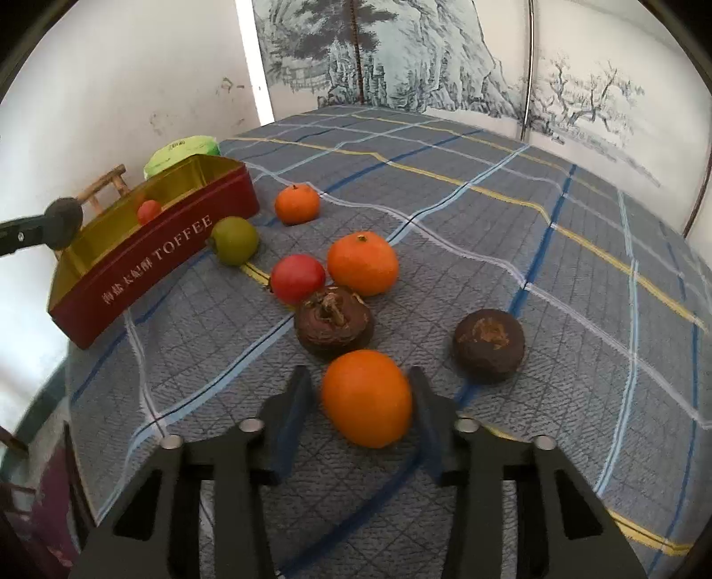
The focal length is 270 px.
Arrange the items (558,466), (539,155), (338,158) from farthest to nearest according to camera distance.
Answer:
(539,155), (338,158), (558,466)

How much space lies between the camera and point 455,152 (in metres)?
0.34

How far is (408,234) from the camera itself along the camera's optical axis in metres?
0.20

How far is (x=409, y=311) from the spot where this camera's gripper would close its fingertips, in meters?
0.05

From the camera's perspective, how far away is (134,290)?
17.7 cm

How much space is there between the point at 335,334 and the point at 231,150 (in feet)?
1.64

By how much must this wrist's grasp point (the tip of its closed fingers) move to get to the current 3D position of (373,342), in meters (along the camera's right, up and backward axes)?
(0.008, 0.015, -0.013)

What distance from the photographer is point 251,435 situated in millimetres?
70

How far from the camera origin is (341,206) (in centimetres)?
23.6

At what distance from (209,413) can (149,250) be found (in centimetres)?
14.9

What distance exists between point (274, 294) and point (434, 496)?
13.4cm

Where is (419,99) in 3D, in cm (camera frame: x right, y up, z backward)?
(17.6, 56.1, -59.4)

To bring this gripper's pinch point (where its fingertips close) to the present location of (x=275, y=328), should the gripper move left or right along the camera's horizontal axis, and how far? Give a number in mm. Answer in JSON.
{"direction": "left", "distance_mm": 48}

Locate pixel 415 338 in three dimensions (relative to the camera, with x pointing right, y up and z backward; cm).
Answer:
(3.1, -1.9, -14.2)

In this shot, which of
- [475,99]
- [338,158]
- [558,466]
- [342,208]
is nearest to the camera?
[558,466]

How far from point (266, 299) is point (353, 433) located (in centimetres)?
10.6

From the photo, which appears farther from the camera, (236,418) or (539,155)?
(539,155)

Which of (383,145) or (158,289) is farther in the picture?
(383,145)

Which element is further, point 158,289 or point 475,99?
point 475,99

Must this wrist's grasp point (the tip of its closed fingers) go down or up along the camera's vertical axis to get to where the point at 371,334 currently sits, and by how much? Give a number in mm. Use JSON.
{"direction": "up", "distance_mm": 20}

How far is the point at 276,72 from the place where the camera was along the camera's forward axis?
767 millimetres

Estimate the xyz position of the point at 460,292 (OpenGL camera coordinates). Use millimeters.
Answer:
(64, 6, -160)

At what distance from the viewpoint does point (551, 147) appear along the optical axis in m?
0.45

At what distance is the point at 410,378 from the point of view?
10.6 cm

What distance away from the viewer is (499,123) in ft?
1.67

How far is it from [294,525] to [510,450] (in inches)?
3.48

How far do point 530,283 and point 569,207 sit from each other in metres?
0.18
